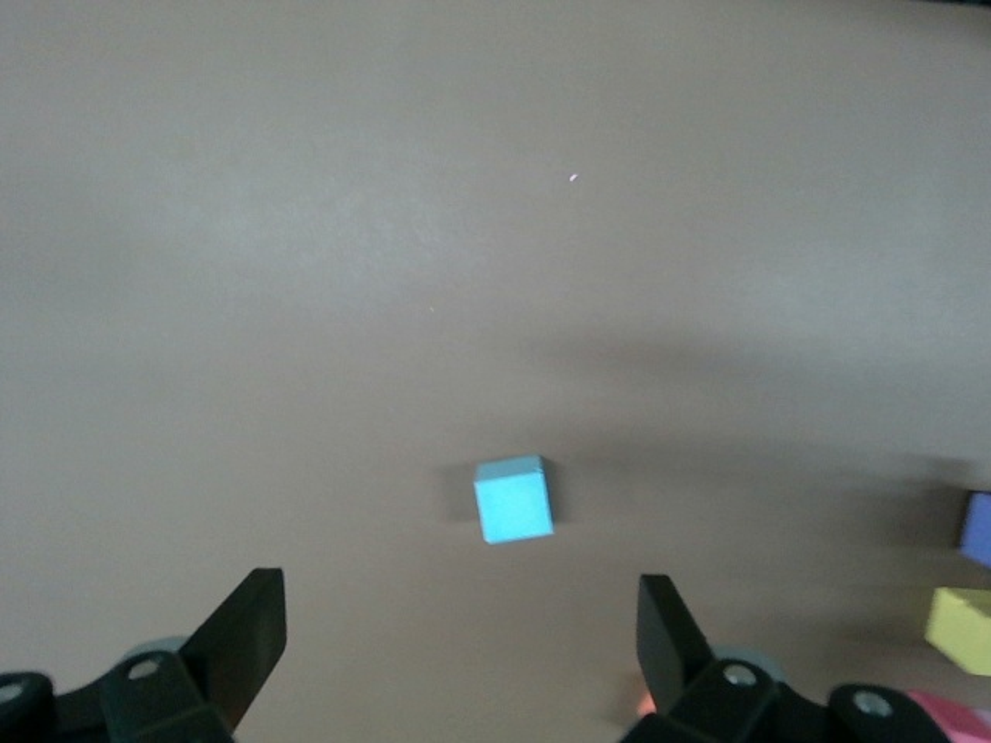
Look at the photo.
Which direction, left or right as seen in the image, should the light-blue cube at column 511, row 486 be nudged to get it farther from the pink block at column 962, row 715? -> left
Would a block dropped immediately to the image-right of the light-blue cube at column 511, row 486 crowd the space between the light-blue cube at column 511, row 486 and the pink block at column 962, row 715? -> yes
